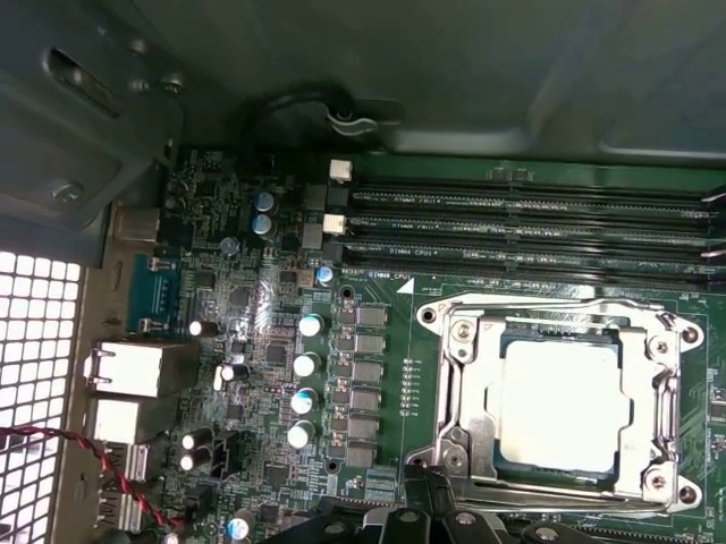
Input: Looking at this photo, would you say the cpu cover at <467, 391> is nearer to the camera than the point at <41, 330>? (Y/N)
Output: N
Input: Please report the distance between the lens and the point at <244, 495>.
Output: I'd say 17.3 cm.
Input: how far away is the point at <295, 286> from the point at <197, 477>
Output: About 8.3 cm, straight-line.
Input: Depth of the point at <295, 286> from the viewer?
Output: Roughly 17.9 cm.
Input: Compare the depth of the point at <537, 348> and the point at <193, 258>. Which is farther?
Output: The point at <193, 258>, by depth.
